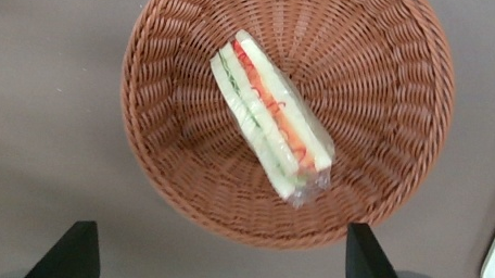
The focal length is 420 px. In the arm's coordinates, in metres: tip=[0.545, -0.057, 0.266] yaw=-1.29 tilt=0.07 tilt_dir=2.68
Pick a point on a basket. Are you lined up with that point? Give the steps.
Basket: at (339, 17)
Going straight down, the gripper lands at: (251, 110)
Offset right in the image ~ 0.079 m
Offset up in the image ~ 0.070 m
Image right, in the arm's axes = (cos(yaw), sin(yaw)) = (cos(-1.29), sin(-1.29)) = (0.277, -0.961)
Image up, in the arm's axes = (-sin(yaw), cos(yaw)) = (0.961, 0.277)
Move = offset right * image right + offset up * image up = 0.079 * (0.277, -0.961) + 0.070 * (0.961, 0.277) = (0.089, -0.057) m
Target = tip + move = (0.545, -0.057) + (0.089, -0.057) = (0.634, -0.114) m
Length of the move = sqrt(0.089**2 + (-0.057)**2) = 0.106 m
Lined up (within 0.02 m)? 0.106 >= 0.02, so no
